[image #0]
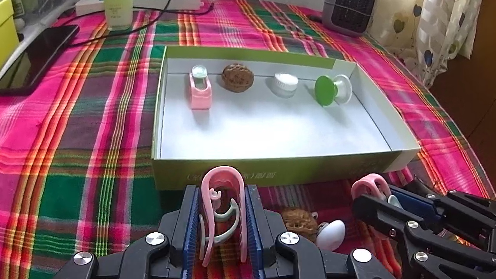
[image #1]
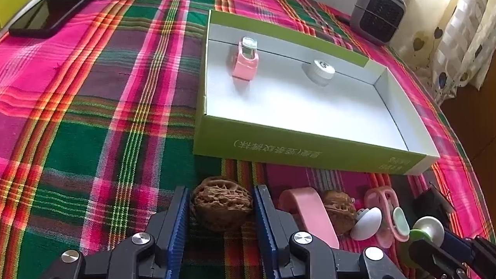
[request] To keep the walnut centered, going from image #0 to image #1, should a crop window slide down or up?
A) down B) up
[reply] A
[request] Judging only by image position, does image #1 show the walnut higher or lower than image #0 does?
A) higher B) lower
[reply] B
